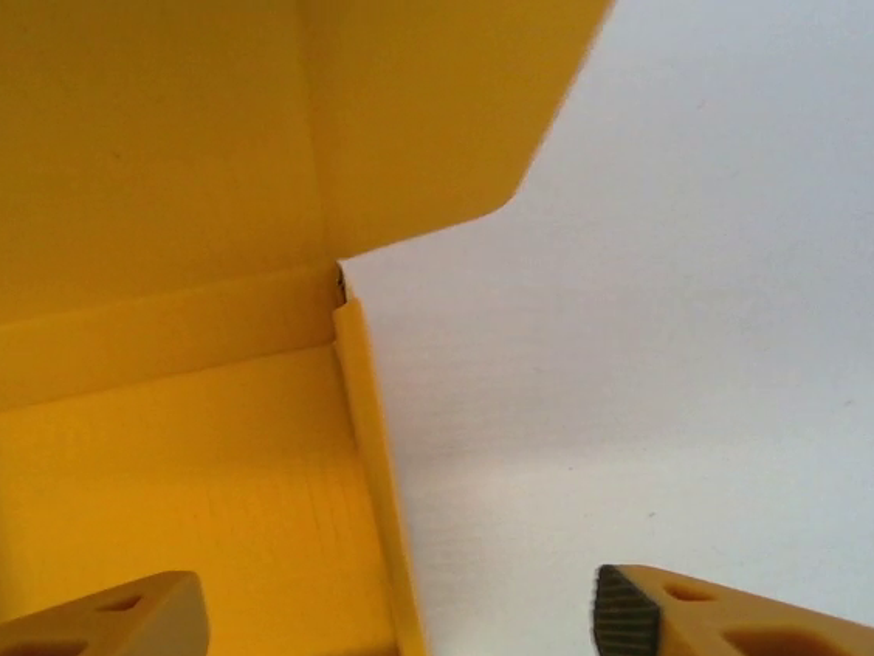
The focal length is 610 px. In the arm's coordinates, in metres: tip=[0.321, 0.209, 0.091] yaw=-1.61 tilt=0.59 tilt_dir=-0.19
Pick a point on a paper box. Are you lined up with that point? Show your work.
Paper box: at (203, 458)
Going straight down, the gripper lands at: (386, 534)
Offset right in the image ≈ -0.049 m
Offset up in the image ≈ 0.021 m
Image right, in the arm's axes = (cos(yaw), sin(yaw)) = (cos(-1.61), sin(-1.61)) = (-0.039, -0.999)
Image up, in the arm's axes = (-sin(yaw), cos(yaw)) = (0.999, -0.039)
Move = offset right · image right + offset up · image up = -0.049 · (-0.039, -0.999) + 0.021 · (0.999, -0.039) = (0.023, 0.048) m
Target = tip + move = (0.321, 0.209) + (0.023, 0.048) = (0.344, 0.257) m
Length of the move = √(0.023² + 0.048²) = 0.053 m
Lined up (within 0.02 m)? 0.053 ≥ 0.02, so no
